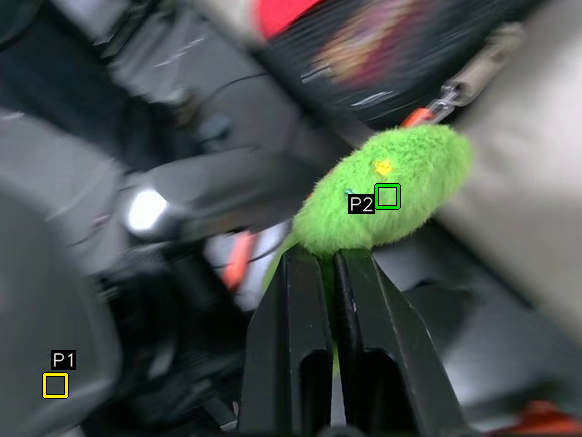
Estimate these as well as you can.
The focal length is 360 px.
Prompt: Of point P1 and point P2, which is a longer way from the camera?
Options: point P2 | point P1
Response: point P1

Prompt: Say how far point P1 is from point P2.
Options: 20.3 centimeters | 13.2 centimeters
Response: 13.2 centimeters

